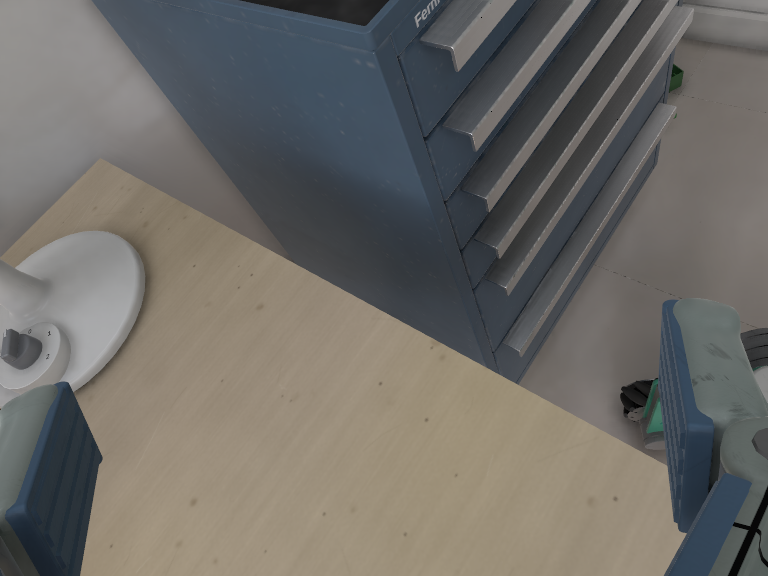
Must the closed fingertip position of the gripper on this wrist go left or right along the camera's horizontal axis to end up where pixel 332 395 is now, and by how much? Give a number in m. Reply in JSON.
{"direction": "left", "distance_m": 0.038}

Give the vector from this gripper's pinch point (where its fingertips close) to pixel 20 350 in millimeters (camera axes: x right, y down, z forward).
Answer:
(-331, 36, 392)

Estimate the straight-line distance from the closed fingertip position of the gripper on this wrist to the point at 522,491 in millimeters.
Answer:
297

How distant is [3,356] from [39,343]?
3.2 cm

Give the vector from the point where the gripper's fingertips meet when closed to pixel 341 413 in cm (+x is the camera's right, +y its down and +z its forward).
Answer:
(-3.0, 7.9, 32.3)

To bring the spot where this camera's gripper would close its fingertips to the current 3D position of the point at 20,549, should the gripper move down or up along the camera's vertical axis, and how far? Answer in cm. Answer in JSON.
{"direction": "down", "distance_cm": 2.1}

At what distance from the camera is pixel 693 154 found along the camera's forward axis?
141.0cm

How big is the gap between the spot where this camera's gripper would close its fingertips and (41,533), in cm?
6.4

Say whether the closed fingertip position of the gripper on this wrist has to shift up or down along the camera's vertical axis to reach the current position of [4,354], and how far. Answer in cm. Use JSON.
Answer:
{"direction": "down", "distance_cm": 3.8}

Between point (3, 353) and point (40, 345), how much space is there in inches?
1.23

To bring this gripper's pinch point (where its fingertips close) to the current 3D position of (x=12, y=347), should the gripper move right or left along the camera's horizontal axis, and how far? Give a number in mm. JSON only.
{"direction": "left", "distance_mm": 335}

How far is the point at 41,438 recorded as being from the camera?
0.10 m

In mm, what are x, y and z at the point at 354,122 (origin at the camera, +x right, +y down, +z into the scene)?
(-28, -155, 524)

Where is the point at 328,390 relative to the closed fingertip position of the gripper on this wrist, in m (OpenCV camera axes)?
(-0.041, 0.063, 0.337)

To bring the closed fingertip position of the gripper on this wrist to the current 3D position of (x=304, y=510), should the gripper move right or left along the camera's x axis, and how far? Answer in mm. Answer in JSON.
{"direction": "left", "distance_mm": 55}

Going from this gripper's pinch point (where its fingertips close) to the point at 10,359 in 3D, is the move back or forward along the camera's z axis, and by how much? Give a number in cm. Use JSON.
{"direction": "forward", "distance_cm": 38.4}

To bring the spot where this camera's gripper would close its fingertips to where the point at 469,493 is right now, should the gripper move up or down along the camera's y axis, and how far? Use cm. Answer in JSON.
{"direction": "down", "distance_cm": 12.1}

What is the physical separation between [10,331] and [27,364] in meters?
0.04

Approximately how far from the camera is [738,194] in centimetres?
131.9

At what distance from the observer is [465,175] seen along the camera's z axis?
2.004 ft
